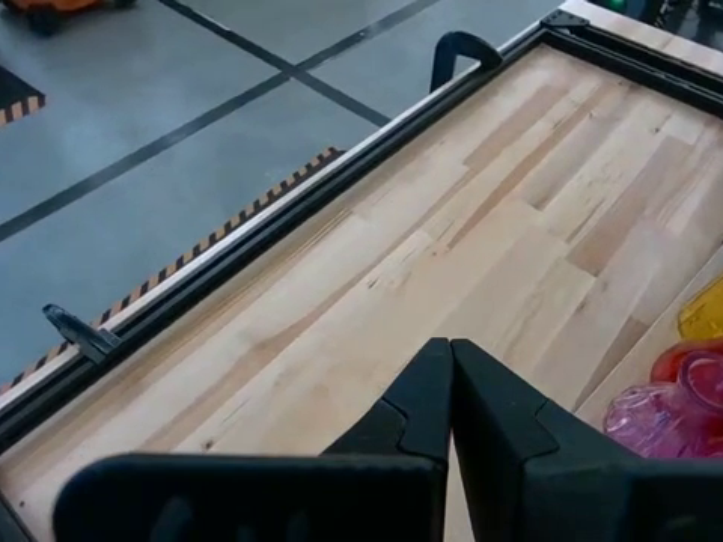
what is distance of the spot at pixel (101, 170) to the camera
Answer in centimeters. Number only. 186.3
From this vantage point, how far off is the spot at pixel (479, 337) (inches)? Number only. 17.3
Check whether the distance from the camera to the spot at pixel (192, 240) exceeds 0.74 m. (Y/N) Y
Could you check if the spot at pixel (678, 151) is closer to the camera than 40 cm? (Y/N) N
